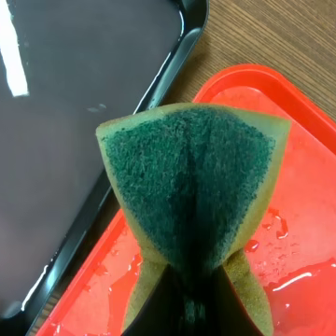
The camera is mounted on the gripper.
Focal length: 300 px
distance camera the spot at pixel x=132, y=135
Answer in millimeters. 90 millimeters
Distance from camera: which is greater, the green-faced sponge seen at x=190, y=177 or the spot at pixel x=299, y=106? The spot at pixel x=299, y=106
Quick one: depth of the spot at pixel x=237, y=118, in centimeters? 8.9 centimeters
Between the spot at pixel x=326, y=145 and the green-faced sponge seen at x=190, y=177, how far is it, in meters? 0.212 meters
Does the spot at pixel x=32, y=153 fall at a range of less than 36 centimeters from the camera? Yes
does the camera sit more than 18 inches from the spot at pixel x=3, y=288 No
